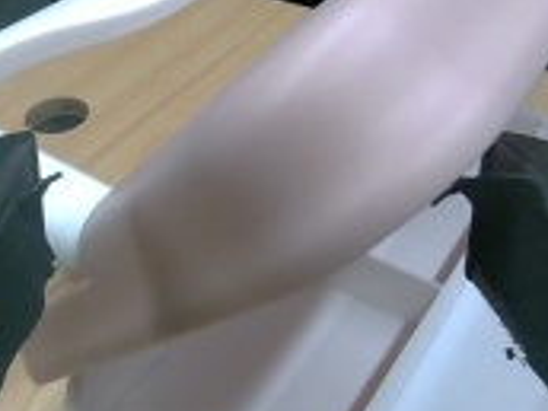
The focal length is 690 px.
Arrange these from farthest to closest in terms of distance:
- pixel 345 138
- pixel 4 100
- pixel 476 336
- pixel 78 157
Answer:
pixel 4 100, pixel 78 157, pixel 476 336, pixel 345 138

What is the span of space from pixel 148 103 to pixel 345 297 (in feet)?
1.084

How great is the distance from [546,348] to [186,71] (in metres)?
0.508

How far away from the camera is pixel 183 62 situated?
0.581 metres

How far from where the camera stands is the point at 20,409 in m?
0.337

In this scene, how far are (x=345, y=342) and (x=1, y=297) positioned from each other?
6.57 inches

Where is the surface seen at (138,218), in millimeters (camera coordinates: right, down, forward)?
(-20, 2, 102)

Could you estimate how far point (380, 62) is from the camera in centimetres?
8.9

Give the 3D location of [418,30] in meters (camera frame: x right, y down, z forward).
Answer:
(0.019, -0.023, 0.093)

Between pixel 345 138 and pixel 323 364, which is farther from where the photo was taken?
pixel 323 364

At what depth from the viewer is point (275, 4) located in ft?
2.144

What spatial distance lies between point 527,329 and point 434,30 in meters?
0.042

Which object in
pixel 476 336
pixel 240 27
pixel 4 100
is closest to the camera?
pixel 476 336

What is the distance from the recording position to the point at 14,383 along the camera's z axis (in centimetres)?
34.7

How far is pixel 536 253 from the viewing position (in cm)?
9.1

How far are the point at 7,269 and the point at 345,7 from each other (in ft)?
0.186

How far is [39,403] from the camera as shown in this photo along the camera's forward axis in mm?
340

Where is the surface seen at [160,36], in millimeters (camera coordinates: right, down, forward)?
(-102, -151, 611)

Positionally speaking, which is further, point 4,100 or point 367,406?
point 4,100

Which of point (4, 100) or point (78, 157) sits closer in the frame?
point (78, 157)

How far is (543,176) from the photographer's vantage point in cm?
9.2

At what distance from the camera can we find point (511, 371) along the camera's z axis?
23.5 centimetres
